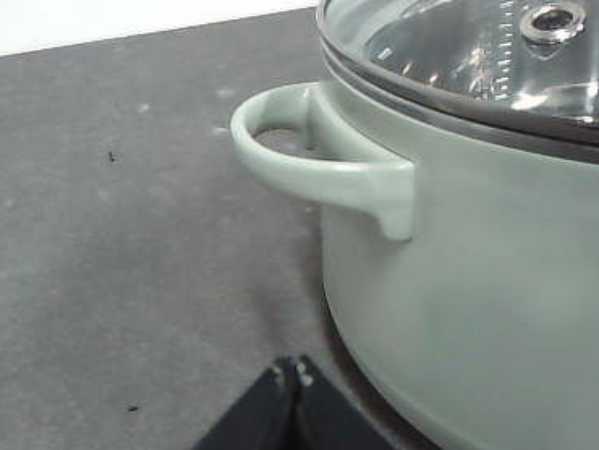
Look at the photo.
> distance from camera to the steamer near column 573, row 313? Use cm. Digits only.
18.9
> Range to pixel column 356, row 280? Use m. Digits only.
0.257
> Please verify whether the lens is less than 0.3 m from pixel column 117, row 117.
No
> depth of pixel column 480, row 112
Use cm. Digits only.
18.0
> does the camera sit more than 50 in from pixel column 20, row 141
No
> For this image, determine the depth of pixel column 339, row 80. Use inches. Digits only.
9.0
